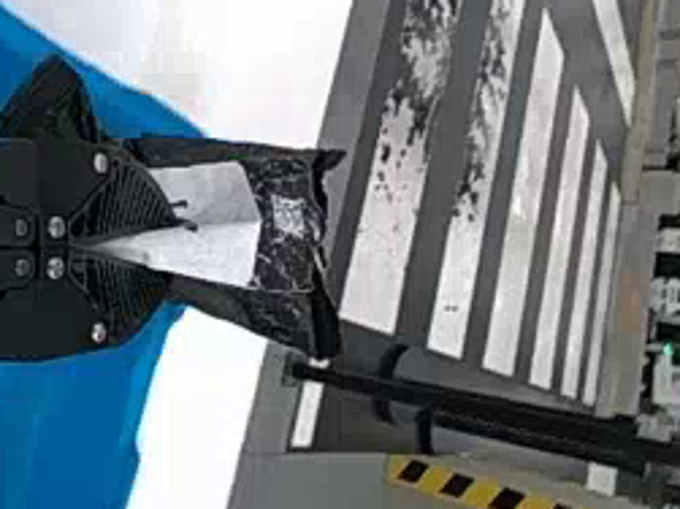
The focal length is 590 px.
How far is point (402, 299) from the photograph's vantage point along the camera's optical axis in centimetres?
239.8

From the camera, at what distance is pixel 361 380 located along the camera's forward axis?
168.0 cm

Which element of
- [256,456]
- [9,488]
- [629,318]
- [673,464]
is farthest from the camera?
[629,318]

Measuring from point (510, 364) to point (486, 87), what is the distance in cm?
170.5

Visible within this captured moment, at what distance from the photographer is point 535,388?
13.469 ft

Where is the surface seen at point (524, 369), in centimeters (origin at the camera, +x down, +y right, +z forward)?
(75.9, 121.5, 385.5)

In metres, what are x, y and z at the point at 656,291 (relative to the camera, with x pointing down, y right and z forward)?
(0.546, 4.728, 8.620)

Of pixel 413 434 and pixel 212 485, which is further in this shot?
pixel 413 434

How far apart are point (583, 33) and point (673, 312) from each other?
5.82 m

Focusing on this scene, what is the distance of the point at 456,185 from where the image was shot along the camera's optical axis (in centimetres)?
272.4

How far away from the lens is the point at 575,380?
5184mm

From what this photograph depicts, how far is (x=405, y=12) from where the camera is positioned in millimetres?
2215

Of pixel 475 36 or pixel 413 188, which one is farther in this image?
pixel 475 36

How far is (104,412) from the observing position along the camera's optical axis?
365 mm

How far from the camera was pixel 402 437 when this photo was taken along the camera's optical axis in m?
2.51

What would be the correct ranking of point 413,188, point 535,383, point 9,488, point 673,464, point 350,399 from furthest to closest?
point 535,383 > point 413,188 > point 350,399 > point 673,464 > point 9,488

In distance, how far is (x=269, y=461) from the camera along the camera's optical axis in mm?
1761

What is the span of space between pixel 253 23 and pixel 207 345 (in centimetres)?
28.2

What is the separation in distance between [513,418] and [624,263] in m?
5.94

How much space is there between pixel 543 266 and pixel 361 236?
7.643 ft

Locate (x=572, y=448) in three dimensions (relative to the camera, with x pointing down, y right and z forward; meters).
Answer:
(0.803, 0.965, 2.415)

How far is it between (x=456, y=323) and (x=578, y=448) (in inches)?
30.65

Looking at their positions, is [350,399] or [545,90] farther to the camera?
[545,90]
